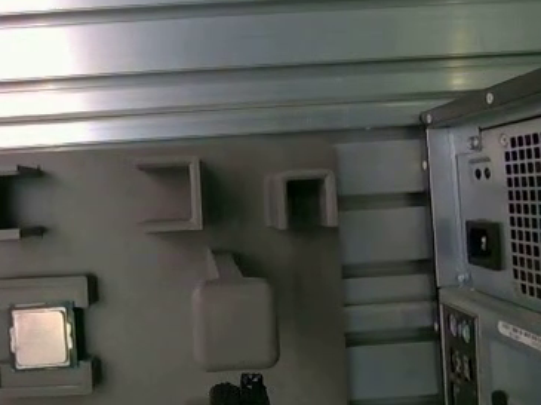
Is the point at (480,119) in excess of 440 mm from the lens?
no

What depth does the camera see the point at (25,377) at, in mm?
318 mm

does the point at (356,120) sit closer to the lens than the point at (476,103) does
no

How far away from the viewer does the point at (423,180) sit, in mm?
358 mm

the depth at the point at (183,349), in mm?
336 mm

Can you tell how far the point at (449,376) is from the camera, in mm?
343 mm

